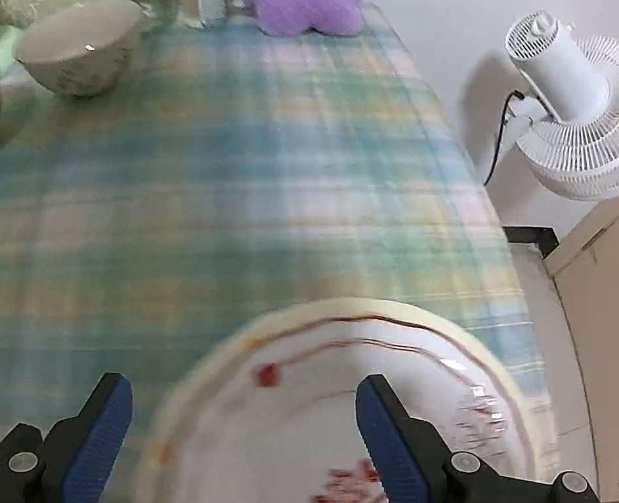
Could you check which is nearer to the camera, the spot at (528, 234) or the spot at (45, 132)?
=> the spot at (45, 132)
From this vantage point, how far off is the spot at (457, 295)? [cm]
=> roughly 26.7 cm
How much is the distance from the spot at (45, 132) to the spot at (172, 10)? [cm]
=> roughly 21.4 cm
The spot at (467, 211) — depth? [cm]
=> roughly 30.8 cm
